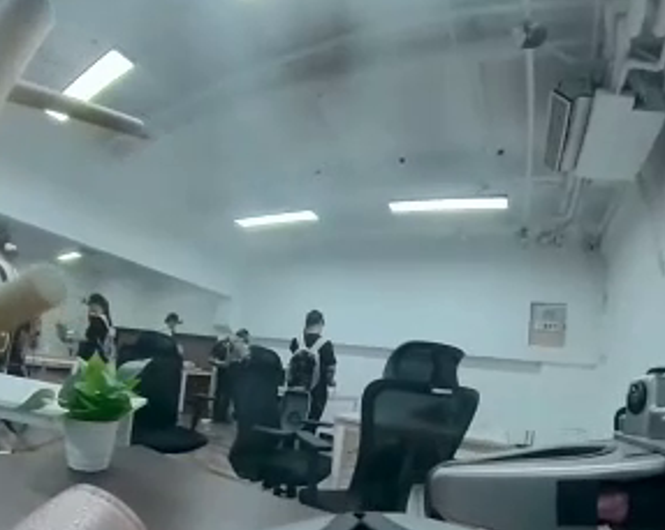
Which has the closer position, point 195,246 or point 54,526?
point 54,526

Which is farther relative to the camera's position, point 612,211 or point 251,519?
point 612,211

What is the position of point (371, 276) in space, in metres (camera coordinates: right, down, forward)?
(0.572, 0.160, 5.114)

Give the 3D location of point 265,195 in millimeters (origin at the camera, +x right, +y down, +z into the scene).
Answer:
(-951, -1004, 5068)

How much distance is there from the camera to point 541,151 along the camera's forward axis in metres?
3.08

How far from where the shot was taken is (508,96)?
278.8 cm

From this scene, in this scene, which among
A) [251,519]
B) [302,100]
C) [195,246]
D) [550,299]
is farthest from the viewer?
[195,246]

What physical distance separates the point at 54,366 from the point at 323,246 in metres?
4.07

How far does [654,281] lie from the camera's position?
7.702 feet

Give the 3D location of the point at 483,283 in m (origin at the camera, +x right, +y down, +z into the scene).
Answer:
(2.008, 0.197, 4.474)

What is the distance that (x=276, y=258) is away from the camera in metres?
5.82

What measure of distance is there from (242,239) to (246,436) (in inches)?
186.02

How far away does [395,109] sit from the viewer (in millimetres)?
3288

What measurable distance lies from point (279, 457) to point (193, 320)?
4.53 metres

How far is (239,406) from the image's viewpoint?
6.057 feet

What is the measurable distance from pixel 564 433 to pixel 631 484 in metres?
4.76

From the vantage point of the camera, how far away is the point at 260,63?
2.97 meters

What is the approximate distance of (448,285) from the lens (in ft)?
15.24

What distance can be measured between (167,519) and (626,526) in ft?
1.79

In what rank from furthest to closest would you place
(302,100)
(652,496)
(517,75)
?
1. (302,100)
2. (517,75)
3. (652,496)

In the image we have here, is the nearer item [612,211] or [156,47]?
[156,47]

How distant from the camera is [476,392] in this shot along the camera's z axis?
46.51 inches

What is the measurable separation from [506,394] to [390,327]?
180.3 centimetres
